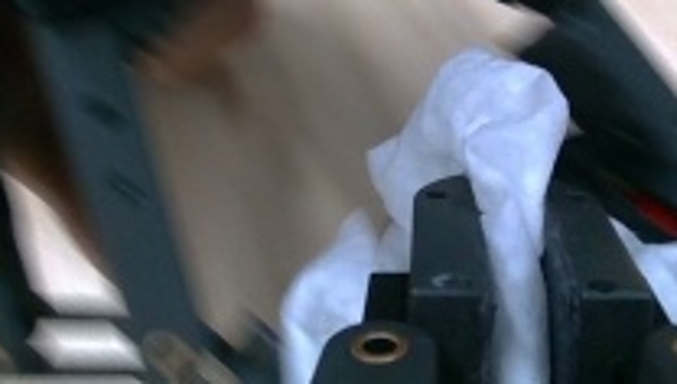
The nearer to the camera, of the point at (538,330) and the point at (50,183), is the point at (538,330).
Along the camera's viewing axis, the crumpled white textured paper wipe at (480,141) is 9 centimetres out.
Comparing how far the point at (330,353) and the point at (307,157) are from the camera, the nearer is the point at (330,353).
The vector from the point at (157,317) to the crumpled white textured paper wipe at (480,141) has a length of 5 centimetres.
